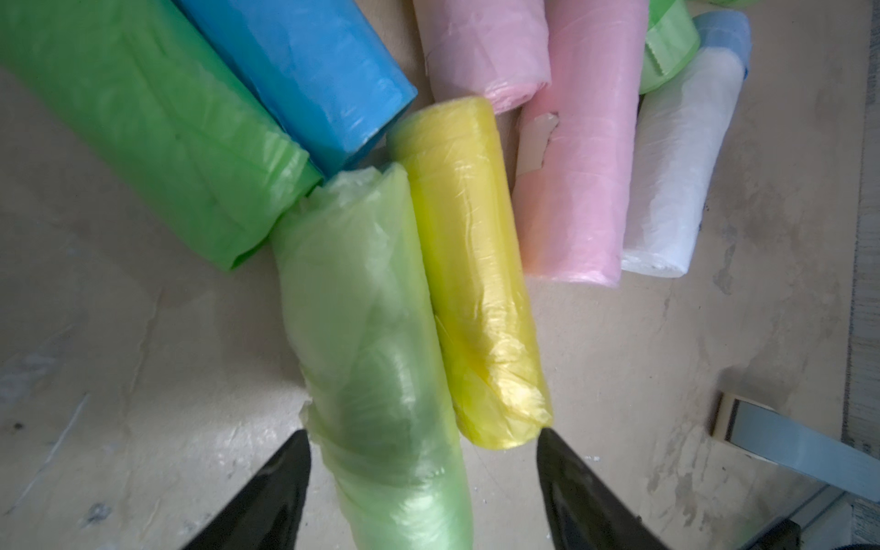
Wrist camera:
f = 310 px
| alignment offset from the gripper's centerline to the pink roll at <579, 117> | right: 6.6 centimetres, up: 8.2 centimetres |
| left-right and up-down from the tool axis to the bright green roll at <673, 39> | right: 12.9 centimetres, up: 11.5 centimetres |
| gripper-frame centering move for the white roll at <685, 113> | right: 14.6 centimetres, up: 8.2 centimetres |
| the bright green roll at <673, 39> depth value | 15.9 centimetres |
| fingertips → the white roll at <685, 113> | 21.1 centimetres |
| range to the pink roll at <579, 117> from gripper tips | 13.5 centimetres |
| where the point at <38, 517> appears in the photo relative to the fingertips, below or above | below |
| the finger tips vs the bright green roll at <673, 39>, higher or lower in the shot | lower |
